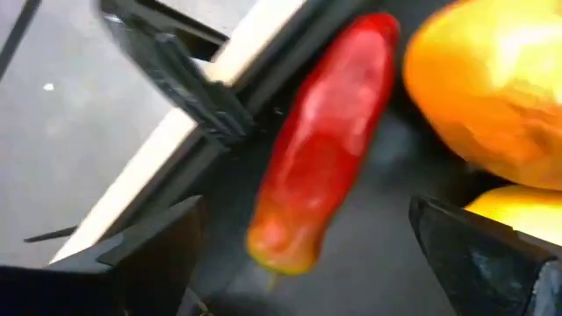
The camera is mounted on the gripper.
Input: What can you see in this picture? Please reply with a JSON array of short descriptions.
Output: ["long red pepper", "rounded orange object", "yellow object", "dark surface", "pale strip along an edge", "black gripper fingers"]
Input: Say the depth of point x=283, y=59. Tell me briefly.
Output: Looks like 137 mm.
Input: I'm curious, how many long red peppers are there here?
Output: There is one long red pepper.
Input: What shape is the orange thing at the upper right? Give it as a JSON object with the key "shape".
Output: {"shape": "rounded"}
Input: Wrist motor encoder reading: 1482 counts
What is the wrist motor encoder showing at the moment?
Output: The wrist motor encoder is showing 1482 counts.
